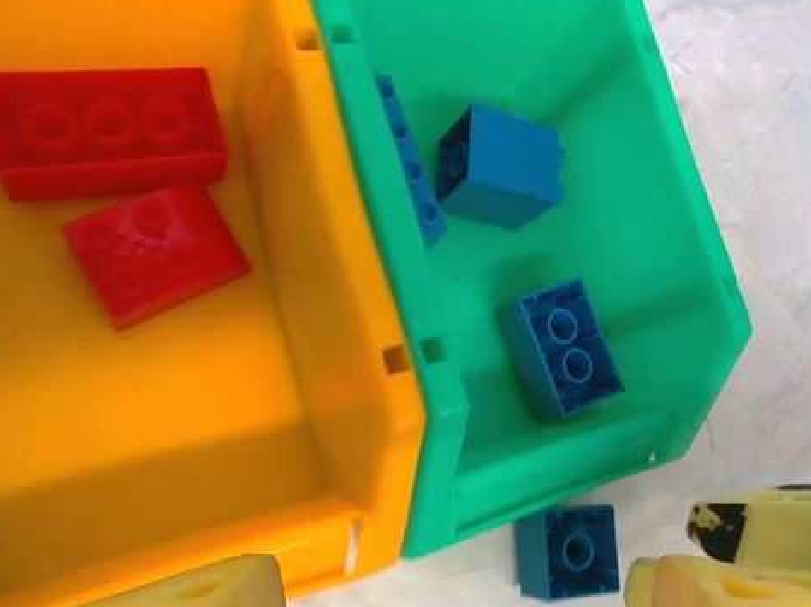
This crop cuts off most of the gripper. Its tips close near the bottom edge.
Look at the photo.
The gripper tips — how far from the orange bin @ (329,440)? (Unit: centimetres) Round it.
around 13 cm
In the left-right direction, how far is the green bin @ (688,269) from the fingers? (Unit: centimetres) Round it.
right by 8 cm
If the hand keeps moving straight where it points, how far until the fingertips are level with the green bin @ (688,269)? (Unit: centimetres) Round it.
around 15 cm
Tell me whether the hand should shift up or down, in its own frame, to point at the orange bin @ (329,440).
down
